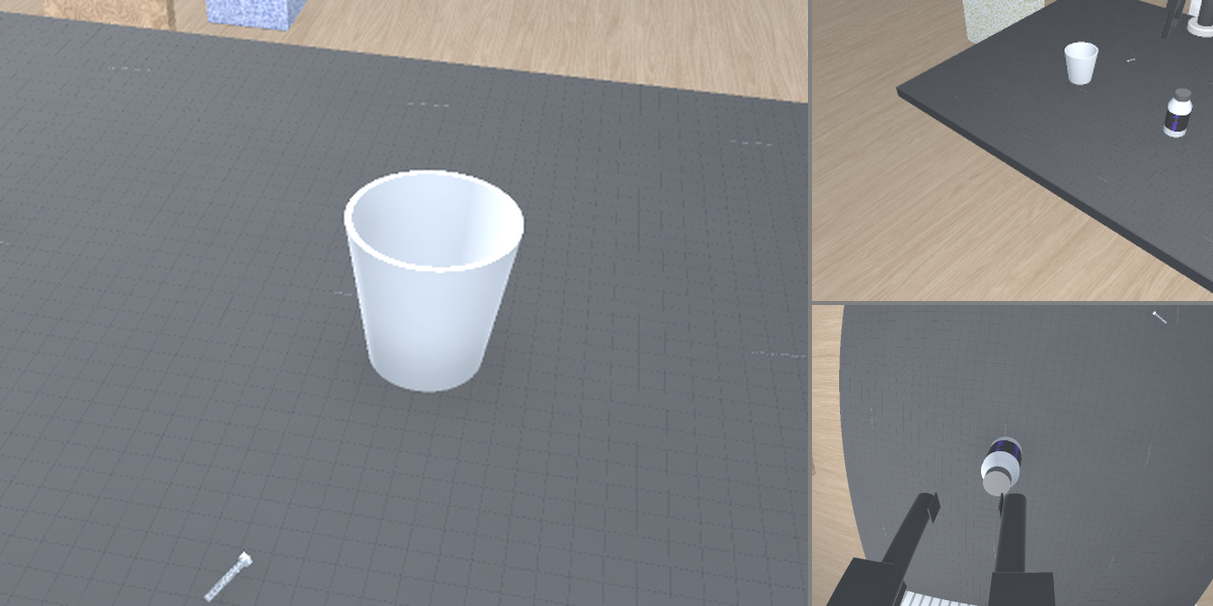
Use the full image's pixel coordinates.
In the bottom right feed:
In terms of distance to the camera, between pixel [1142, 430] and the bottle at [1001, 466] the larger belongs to pixel [1142, 430].
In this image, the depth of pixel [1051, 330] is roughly 0.310 metres.
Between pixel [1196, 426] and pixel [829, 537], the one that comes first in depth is pixel [1196, 426].
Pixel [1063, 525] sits 0.412 metres from the camera.
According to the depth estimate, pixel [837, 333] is 0.961 metres from the camera.
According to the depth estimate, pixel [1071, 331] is 0.308 metres from the camera.
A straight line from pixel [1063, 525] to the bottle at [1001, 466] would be 0.182 metres long.
